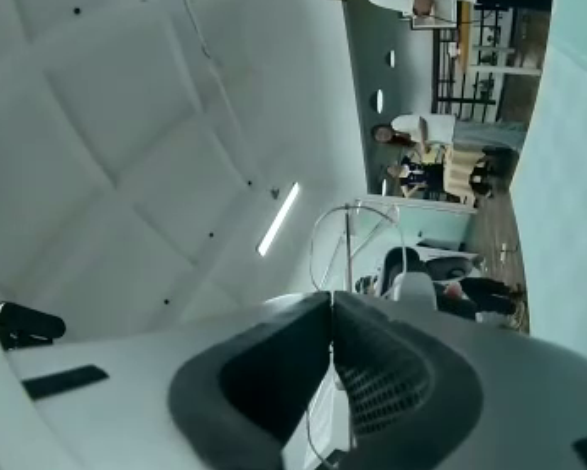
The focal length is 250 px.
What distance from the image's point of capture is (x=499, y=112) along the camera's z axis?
2296 millimetres

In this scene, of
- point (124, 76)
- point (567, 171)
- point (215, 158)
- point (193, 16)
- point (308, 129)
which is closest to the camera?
point (567, 171)

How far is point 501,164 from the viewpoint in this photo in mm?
2372

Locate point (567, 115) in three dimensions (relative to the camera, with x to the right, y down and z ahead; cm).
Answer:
(52.8, -19.8, 28.8)

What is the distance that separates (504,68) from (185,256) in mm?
4033

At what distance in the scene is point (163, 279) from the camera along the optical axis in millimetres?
3079

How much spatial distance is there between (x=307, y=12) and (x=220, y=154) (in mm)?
2245

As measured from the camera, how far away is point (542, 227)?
42.8cm

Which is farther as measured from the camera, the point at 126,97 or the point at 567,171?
the point at 126,97

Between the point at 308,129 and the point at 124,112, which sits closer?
the point at 124,112

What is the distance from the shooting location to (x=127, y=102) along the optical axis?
2124 mm

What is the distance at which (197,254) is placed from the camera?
3.474 m

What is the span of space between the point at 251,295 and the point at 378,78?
5.461m

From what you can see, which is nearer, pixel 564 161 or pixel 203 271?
pixel 564 161

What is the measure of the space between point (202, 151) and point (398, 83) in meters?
5.020

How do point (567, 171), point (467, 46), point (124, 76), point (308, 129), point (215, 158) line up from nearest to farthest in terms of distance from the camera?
point (567, 171) < point (467, 46) < point (124, 76) < point (215, 158) < point (308, 129)

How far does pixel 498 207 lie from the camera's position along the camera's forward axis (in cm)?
252.8

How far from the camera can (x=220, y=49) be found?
2.717 m

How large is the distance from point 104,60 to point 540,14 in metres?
3.947

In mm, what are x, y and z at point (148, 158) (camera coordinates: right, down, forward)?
(-1593, -754, 2541)

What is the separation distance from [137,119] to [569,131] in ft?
10.147

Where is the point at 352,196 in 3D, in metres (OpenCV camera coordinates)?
(1.141, -0.717, 4.828)

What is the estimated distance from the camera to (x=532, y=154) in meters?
0.469
